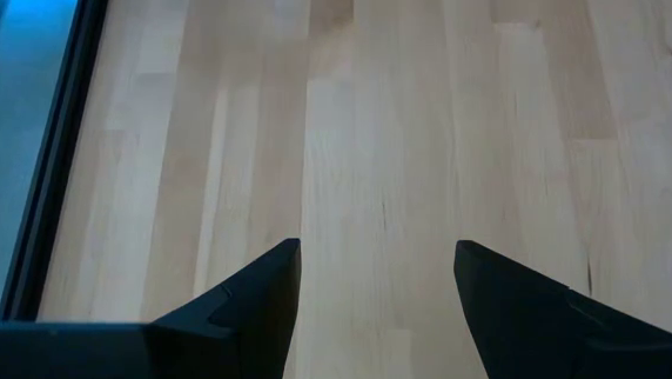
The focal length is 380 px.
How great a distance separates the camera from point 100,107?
0.397 meters

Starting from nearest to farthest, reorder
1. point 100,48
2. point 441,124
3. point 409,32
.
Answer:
point 441,124
point 409,32
point 100,48

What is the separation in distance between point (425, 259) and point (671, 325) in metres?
0.190

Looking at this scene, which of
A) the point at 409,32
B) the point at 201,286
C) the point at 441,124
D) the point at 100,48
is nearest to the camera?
the point at 201,286

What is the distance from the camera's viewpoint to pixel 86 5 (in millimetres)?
423

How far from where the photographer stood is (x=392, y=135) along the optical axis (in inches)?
14.01

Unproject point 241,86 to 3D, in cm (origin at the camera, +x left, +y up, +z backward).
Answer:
(9.6, 10.5, -38.8)

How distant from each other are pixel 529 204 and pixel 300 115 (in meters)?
0.222

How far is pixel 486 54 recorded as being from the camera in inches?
14.63

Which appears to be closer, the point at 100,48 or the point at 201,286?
the point at 201,286

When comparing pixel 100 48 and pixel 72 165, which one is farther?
pixel 100 48

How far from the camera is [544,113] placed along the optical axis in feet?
1.142

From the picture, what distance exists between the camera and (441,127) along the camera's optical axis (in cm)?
35.3

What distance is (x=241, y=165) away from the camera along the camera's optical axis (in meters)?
0.362

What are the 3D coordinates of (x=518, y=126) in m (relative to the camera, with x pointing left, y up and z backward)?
(-0.167, 0.057, -0.347)

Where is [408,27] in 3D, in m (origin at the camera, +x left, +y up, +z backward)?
(-0.074, 0.165, -0.390)

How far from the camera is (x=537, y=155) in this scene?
33.7 cm

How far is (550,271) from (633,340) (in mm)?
288

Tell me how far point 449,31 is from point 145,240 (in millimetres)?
358

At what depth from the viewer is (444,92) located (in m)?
0.364

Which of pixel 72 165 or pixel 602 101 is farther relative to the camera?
pixel 72 165

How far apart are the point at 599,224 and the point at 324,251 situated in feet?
0.760

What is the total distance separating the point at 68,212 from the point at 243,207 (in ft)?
0.574
